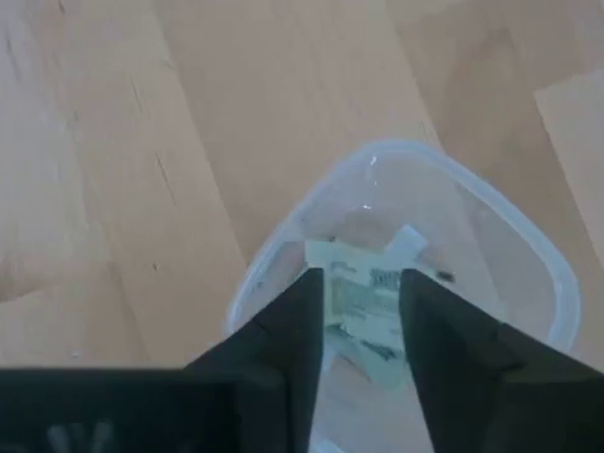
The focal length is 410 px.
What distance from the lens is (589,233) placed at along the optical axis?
170 millimetres

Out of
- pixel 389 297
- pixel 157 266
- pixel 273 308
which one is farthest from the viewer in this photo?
pixel 157 266

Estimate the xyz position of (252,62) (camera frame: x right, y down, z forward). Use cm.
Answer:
(-2.1, -6.9, 17.2)

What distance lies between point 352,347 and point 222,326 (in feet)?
0.181

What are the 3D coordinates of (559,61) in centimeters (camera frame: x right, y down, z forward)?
(11.7, -7.5, 17.7)

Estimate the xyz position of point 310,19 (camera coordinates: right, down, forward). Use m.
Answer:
(0.004, -0.090, 0.175)

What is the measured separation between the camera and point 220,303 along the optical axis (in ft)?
0.535

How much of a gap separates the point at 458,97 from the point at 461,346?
139 mm

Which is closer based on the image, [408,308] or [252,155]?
[408,308]

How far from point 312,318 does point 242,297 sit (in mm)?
86

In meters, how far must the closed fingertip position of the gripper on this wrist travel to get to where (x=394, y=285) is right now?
0.029

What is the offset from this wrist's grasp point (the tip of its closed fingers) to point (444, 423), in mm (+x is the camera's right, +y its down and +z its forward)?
(11, 20, -32)

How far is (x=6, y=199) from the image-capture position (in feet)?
0.538

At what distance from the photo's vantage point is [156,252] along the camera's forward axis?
164 millimetres

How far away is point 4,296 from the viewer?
0.161m

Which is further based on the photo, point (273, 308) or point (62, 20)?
point (62, 20)

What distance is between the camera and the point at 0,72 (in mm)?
169

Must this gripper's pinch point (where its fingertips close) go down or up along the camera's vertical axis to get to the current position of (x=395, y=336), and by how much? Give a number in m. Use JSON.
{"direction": "down", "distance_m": 0.018}

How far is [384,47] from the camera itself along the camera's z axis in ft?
0.575

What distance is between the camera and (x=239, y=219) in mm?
166

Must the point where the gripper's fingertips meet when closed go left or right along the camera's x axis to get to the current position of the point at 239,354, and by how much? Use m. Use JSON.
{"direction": "left", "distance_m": 0.026}

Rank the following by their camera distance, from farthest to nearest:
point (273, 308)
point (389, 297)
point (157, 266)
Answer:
point (157, 266) > point (389, 297) > point (273, 308)

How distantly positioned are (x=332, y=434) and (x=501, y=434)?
11.8 cm

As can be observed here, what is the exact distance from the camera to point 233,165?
168 mm

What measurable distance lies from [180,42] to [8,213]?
0.097 meters

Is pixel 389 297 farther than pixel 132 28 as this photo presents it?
No
